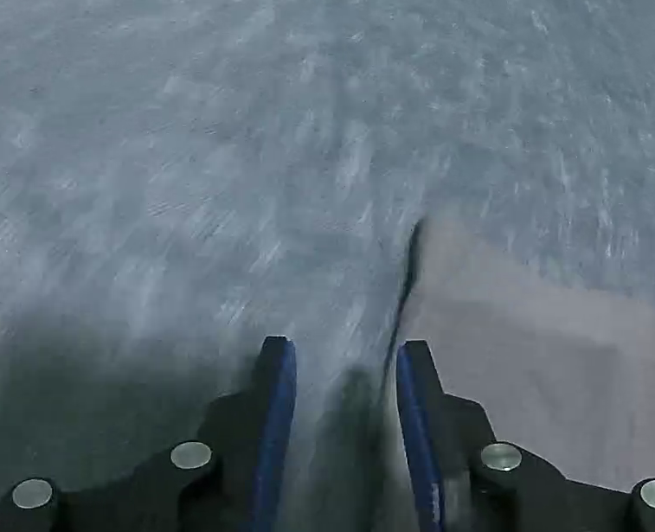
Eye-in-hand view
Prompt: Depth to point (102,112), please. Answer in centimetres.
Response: 15.0 centimetres

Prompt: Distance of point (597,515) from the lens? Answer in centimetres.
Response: 6.8 centimetres

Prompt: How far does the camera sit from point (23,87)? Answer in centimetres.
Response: 14.0 centimetres

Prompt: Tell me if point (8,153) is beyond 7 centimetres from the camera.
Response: yep

